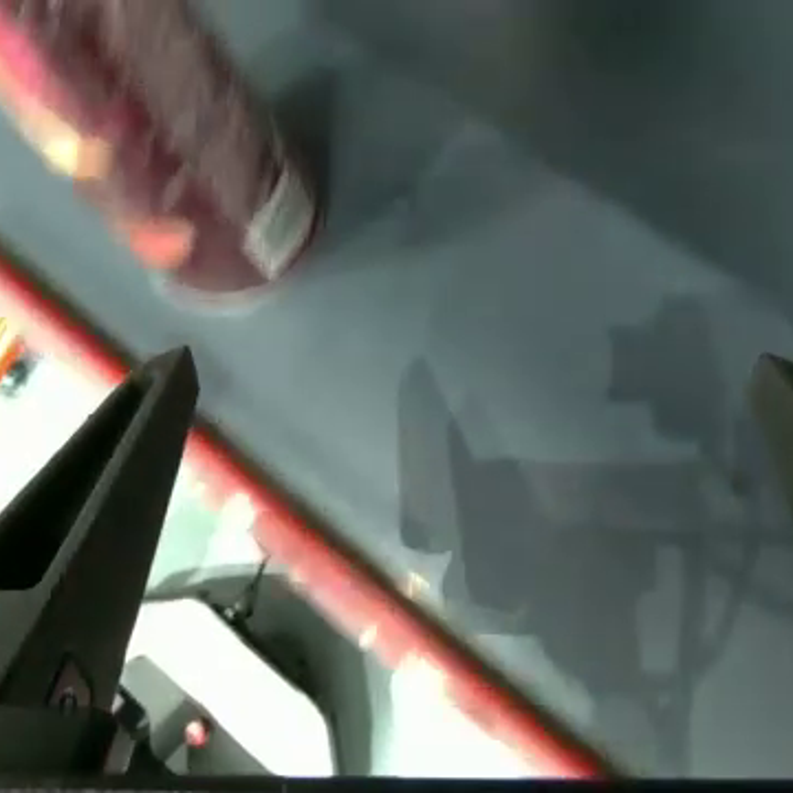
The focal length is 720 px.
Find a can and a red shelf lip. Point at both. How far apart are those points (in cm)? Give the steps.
Can: at (109, 73), depth ≈ 15.8 cm
Red shelf lip: at (338, 580), depth ≈ 23.7 cm
Difference across the image ≈ 13.8 cm
Depth difference = 23.7 - 15.8 = 7.9 cm
Straight-line distance = √(difference across the image² + depth difference²) = √(13.8² + 7.9²) = 15.9 cm
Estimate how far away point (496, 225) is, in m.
0.258
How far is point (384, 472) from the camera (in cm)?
24.3
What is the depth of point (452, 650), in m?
0.231
